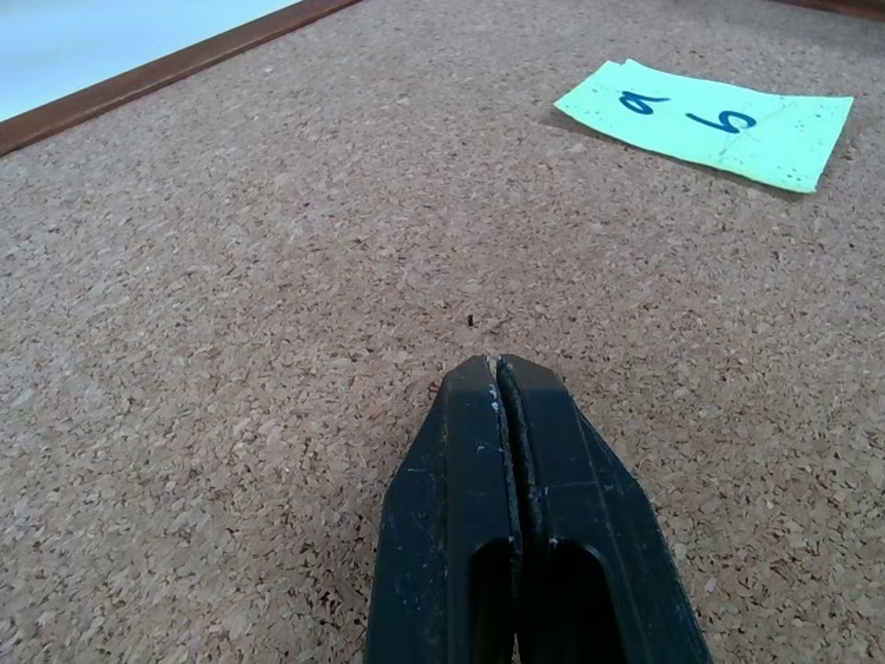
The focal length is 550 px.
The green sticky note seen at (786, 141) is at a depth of 0.16 meters.
